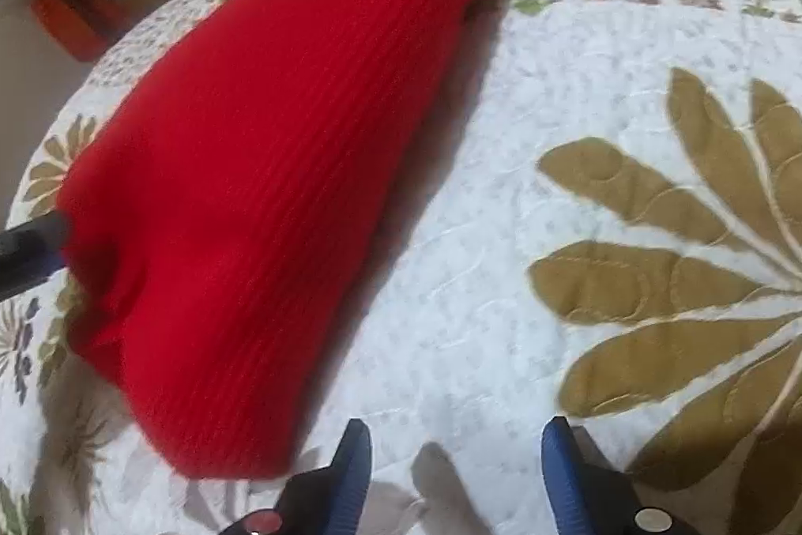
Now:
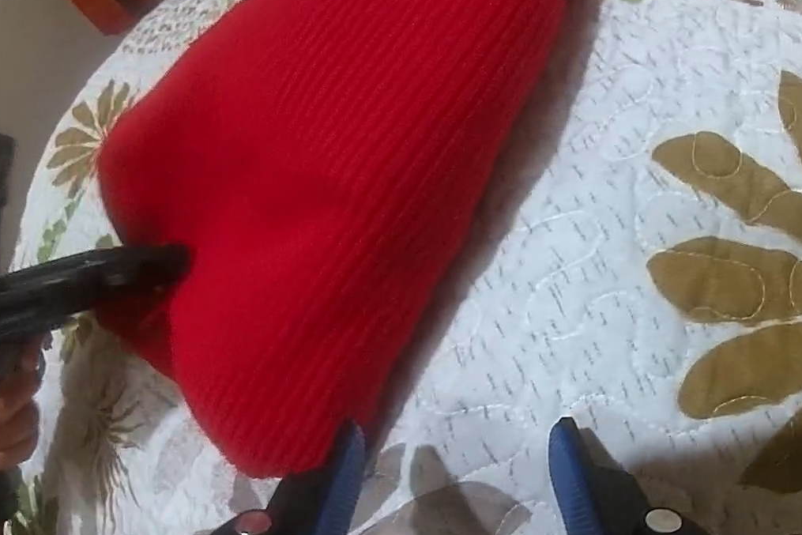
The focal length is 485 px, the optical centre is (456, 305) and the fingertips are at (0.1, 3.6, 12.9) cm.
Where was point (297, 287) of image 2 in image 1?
[215, 309]
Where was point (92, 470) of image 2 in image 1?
[71, 486]
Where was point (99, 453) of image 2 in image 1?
[77, 469]
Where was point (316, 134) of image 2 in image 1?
[228, 172]
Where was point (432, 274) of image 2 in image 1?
[333, 292]
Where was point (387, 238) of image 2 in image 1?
[287, 262]
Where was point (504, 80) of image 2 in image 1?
[387, 106]
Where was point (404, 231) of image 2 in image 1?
[302, 254]
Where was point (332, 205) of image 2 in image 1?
[241, 236]
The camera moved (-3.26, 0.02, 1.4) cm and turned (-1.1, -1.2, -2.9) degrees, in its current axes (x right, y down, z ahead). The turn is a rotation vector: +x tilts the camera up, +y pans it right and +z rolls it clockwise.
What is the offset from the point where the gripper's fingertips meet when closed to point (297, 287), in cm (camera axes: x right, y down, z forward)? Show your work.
Match in image 1: (215, 309)
Lens distortion: too large to triangulate
Estimated depth ≈ 14.4 cm
Right of the camera ≈ -4.9 cm
Down from the camera ≈ -0.5 cm
From the fingertips = (right, down, depth) − fingertips = (-4.9, -0.5, 14.4) − (0.1, 3.6, 12.9) = (-5.0, -4.1, 1.5) cm
Would closing now pinch that exact spot? no
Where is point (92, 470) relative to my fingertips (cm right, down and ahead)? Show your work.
Match in image 1: (71, 486)
Lens distortion: too large to triangulate
Estimated depth ≈ 22.1 cm
Right of the camera ≈ -22.2 cm
Down from the camera ≈ 10.1 cm
From the fingertips = (right, down, depth) − fingertips = (-22.2, 10.1, 22.1) − (0.1, 3.6, 12.9) = (-22.3, 6.5, 9.2) cm
Would closing now pinch that exact spot? no
